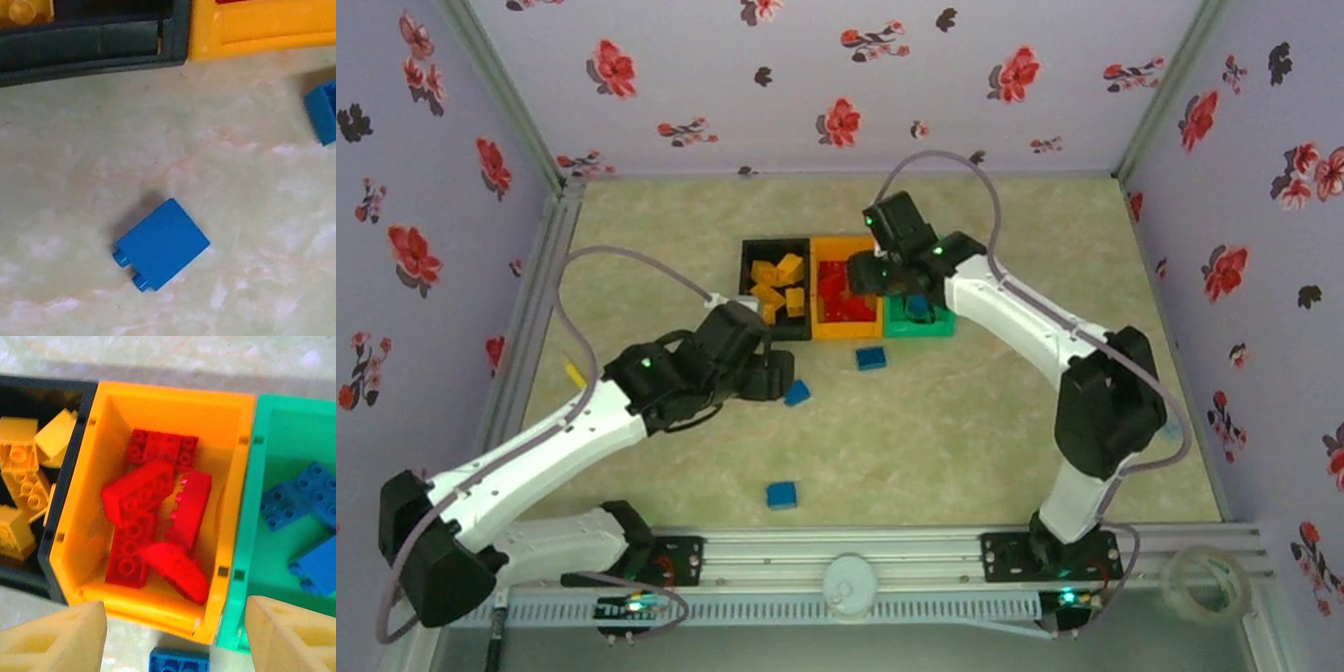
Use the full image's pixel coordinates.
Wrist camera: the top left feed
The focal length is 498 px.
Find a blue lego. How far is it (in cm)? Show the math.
Position in the image: (161, 244)
Endpoints: (133, 269), (192, 219)
Span in the image = sqrt((192 - 133)^2 + (269 - 219)^2) = 77 px
Physical span ≈ 4.0 cm
Distance from the camera = focal length * physical span / span in the image = 498 * 4.0 / 77 = 25.9 cm
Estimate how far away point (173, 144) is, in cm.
27.9
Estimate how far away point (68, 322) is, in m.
0.25
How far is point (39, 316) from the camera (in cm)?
25.2
